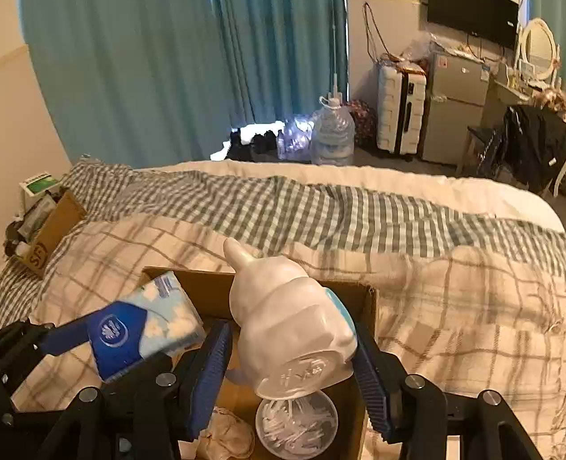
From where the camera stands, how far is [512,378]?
0.187 metres

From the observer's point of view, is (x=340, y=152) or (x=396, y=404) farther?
(x=340, y=152)

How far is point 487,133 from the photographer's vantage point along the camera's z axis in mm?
1124

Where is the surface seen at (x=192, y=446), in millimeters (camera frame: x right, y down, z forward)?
(-93, 212, 199)

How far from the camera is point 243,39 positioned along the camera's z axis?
70.16 inches

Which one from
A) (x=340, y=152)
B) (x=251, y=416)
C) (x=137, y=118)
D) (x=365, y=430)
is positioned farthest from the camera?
(x=340, y=152)

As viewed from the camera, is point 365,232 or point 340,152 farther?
point 340,152

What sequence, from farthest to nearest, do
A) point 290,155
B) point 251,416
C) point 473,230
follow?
point 290,155, point 473,230, point 251,416

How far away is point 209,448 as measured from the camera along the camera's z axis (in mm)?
197

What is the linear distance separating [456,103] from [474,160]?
0.480 m

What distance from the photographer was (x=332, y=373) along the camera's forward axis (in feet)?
0.331

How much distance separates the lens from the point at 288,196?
1.539ft

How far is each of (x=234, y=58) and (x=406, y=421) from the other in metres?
2.369

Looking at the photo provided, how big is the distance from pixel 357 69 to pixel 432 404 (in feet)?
7.410

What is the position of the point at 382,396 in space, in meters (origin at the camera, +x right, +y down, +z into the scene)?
(0.029, 0.048, 0.065)

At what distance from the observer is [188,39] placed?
53.94 inches

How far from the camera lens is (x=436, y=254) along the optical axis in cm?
31.8

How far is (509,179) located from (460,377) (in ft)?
4.285

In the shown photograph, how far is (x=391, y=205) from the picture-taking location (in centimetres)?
43.2

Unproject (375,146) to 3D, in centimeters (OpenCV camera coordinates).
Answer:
(66.6, -62.1, 185.6)

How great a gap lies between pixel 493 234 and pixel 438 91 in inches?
63.14

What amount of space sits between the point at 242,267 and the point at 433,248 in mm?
305

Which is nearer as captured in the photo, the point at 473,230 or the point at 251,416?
the point at 251,416
